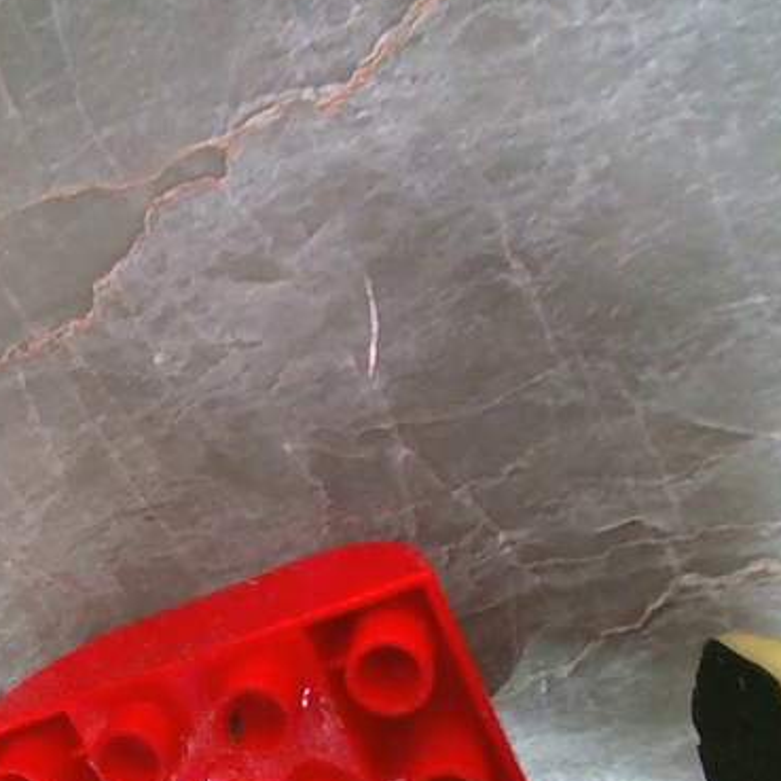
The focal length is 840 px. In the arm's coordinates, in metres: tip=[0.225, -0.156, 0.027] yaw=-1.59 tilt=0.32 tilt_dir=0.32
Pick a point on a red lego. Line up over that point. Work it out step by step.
Red lego: pixel (252, 741)
Spot straight below the gripper: (313, 682)
Gap right in the picture ≈ -0.007 m
Gap up in the picture ≈ -0.007 m
Picture right, in the arm's axes = (cos(yaw), sin(yaw)) = (cos(-1.59), sin(-1.59)) = (-0.019, -1.000)
Picture up, in the arm's axes = (-sin(yaw), cos(yaw)) = (1.000, -0.019)
Move = gap right × picture right + gap up × picture up = -0.007 × (-0.019, -1.000) + (-0.007) × (1.000, -0.019) = (-0.007, 0.007) m
New position = tip + move = (0.225, -0.156) + (-0.007, 0.007) = (0.218, -0.149) m
Distance to move = √((-0.007)² + 0.007²) = 0.010 m
Lined up already (within 0.02 m)? 0.010 < 0.02, so yes
